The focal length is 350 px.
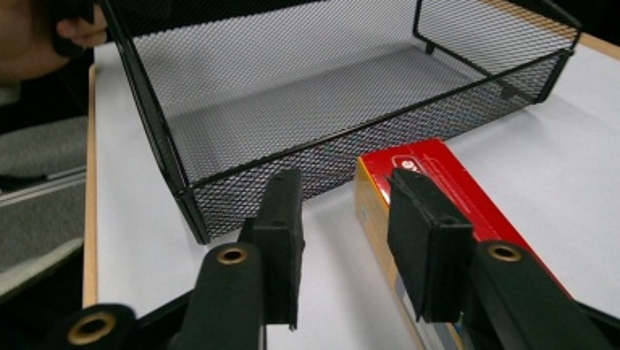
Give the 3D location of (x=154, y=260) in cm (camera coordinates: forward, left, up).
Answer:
(22.1, 9.7, -5.4)

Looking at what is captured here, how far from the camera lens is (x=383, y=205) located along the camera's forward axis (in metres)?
0.186

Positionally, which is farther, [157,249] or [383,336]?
[157,249]

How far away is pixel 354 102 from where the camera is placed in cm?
33.0

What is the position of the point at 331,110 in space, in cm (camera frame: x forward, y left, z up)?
(32.4, -2.0, 6.0)

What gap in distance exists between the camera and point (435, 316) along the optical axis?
0.257ft

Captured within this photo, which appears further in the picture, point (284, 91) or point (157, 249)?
point (284, 91)

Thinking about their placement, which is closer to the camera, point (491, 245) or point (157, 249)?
point (491, 245)

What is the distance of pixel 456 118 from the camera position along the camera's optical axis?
0.258 meters

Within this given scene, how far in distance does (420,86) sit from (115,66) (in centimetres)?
33.4

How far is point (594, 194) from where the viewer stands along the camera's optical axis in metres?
0.242

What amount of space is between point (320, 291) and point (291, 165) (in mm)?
75

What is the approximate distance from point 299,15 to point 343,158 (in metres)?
0.331

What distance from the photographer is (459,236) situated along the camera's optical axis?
0.238 ft

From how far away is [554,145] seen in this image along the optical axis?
10.96 inches

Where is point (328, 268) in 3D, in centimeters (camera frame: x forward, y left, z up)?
(21.2, -1.1, -5.6)

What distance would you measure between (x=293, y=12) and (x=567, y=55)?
342 mm

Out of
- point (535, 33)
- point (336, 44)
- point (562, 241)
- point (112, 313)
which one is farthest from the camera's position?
point (336, 44)

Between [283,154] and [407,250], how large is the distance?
0.117 meters

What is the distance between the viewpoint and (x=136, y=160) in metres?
0.286

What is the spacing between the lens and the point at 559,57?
264mm

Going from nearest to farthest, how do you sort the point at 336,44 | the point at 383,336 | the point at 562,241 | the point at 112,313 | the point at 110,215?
the point at 112,313, the point at 383,336, the point at 562,241, the point at 110,215, the point at 336,44

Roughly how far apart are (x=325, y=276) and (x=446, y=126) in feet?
0.469
